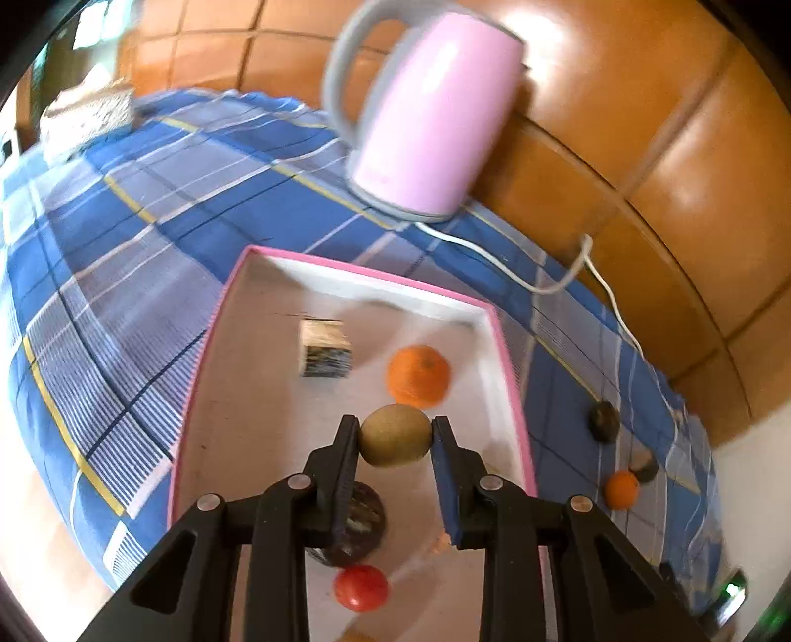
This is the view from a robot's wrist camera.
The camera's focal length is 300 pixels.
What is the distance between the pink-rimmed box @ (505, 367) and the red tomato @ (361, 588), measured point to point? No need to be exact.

0.17 metres

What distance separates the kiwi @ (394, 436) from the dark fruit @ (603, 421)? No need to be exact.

0.26 metres

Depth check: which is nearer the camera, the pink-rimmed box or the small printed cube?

the small printed cube

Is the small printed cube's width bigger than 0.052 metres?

no

